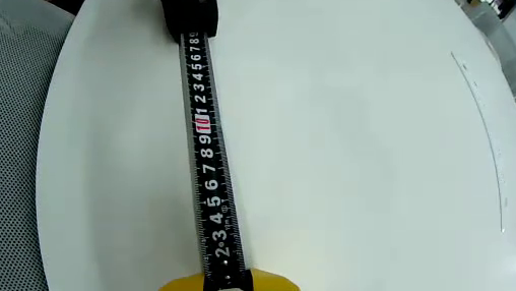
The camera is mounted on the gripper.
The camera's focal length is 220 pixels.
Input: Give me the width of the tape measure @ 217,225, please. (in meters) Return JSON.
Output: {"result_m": 0.022}
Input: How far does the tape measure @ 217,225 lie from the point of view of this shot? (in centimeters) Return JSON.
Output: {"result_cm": 11.9}
